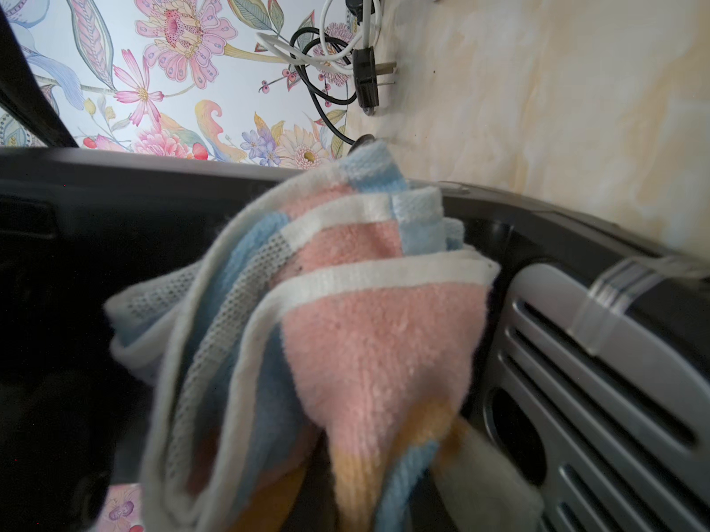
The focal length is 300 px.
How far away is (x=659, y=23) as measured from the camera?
0.074 m

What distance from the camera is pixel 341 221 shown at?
0.074 meters

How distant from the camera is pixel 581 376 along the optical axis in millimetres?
69

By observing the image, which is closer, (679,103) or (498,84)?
(679,103)

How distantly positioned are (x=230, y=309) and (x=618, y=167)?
115 millimetres

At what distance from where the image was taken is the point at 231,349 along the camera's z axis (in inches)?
3.00

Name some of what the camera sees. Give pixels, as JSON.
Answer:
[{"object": "grey slotted grille", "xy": [616, 413]}]

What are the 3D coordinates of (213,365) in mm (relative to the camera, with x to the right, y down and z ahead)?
(-35, 23, 77)

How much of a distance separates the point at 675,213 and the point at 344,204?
3.26 inches

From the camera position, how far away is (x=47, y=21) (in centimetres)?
47.2

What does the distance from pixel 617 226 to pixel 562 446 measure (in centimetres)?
5.9

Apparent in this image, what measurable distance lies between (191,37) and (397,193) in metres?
0.620

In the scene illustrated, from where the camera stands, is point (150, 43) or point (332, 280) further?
point (150, 43)

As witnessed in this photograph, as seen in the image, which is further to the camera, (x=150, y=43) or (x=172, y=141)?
(x=172, y=141)

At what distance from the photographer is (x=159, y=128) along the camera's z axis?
1.840ft

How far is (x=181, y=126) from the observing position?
22.20 inches

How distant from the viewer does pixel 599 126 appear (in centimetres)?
9.0

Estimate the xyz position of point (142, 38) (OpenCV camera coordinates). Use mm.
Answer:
(-348, -350, 497)
